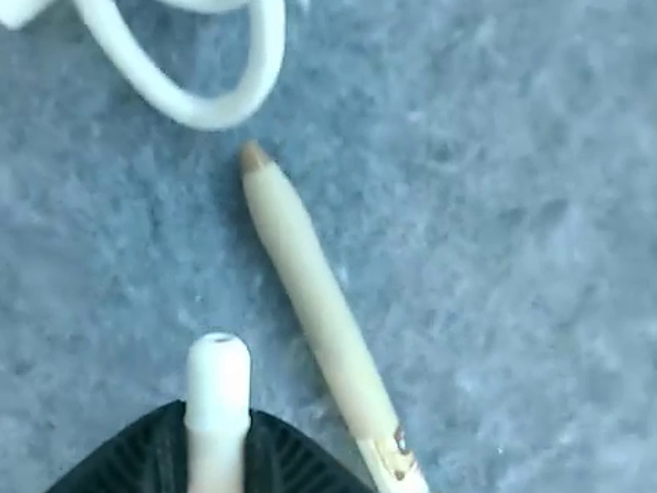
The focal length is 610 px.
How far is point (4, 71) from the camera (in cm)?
12.2
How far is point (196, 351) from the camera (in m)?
0.119
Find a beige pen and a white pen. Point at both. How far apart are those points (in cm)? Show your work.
Beige pen: at (337, 348), depth ≈ 13.2 cm
White pen: at (215, 376), depth ≈ 11.7 cm
Difference across the image ≈ 2.6 cm
Depth difference = 13.2 - 11.7 = 1.5 cm
Total distance = sqrt(difference across the image^2 + depth difference^2) = sqrt(2.6^2 + 1.5^2) = 3.0 cm
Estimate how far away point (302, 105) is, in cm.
12.3
